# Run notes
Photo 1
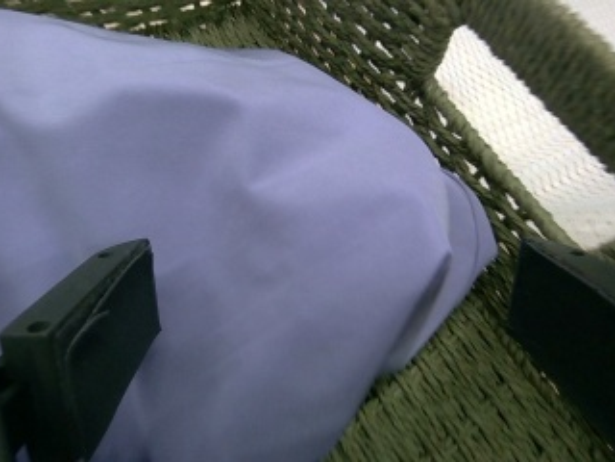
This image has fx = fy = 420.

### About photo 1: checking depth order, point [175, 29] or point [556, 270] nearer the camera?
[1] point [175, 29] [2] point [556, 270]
2

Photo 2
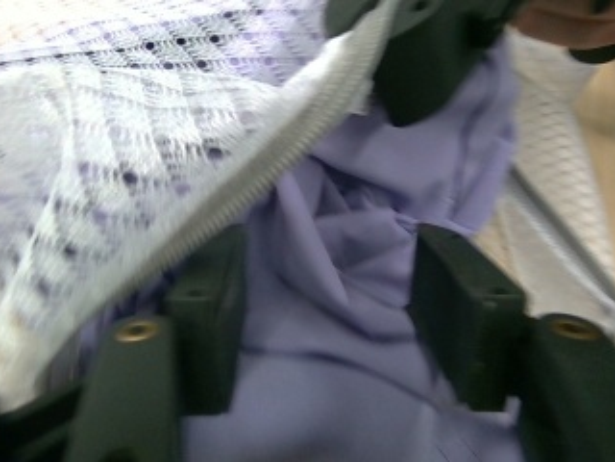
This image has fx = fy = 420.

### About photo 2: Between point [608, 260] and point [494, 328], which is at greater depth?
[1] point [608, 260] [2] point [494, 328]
1

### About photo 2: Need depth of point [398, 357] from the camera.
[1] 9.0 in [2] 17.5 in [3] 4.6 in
3

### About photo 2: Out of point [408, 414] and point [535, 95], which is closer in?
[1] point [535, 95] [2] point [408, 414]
2

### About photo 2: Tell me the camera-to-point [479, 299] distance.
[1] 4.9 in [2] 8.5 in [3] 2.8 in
3

